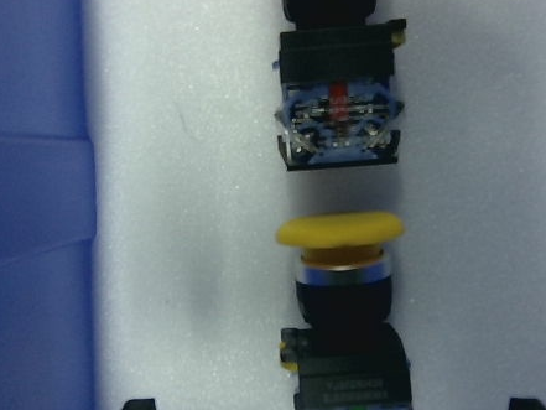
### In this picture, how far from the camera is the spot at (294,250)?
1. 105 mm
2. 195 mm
2

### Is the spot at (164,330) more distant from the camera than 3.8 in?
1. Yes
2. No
1

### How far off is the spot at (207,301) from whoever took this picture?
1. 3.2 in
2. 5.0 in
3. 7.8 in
3

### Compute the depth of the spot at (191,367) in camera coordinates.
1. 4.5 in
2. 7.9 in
2

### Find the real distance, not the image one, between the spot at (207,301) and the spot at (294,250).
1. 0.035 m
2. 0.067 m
1

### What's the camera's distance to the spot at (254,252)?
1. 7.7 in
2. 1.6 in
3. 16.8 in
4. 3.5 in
1

